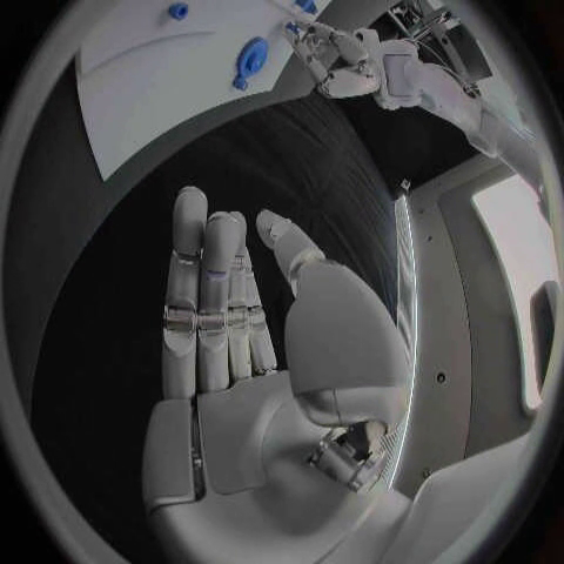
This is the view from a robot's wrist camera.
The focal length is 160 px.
From the viewpoint of this photo, the point at <183, 120> is 0.170 metres away.
The distance from the camera to the point at <192, 116> is 0.180 metres.
The vector from the point at <192, 116> to the point at <183, 120> has a length of 0.018 metres.
